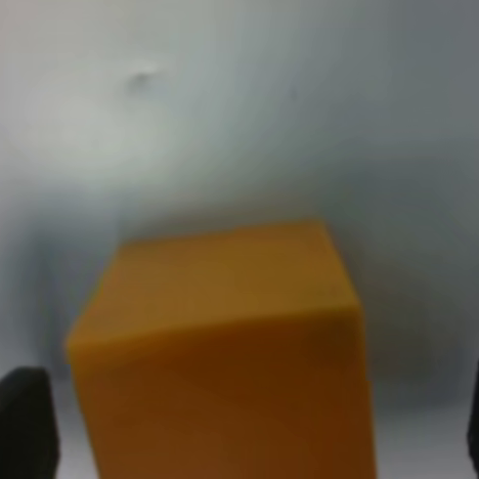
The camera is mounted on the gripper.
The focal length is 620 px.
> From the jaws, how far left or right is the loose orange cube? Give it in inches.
0.2 inches left
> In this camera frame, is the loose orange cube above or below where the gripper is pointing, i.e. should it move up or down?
Up
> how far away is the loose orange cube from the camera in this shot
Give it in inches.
3.5 inches
